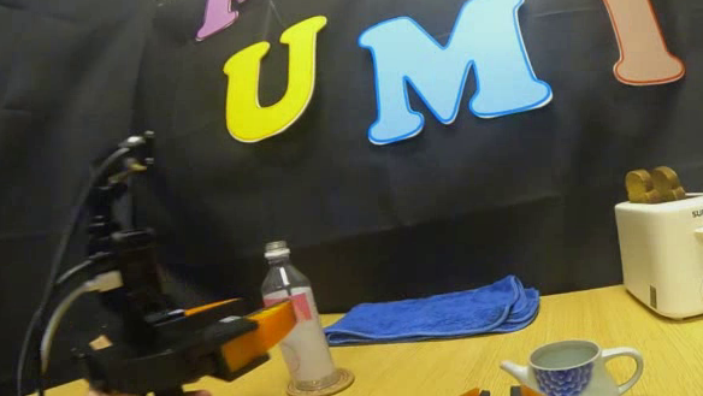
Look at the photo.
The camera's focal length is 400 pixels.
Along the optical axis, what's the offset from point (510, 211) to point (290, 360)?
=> -21.2 centimeters.
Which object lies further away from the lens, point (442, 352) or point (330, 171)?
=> Point (330, 171).
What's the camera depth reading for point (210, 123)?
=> 92.3 centimeters.
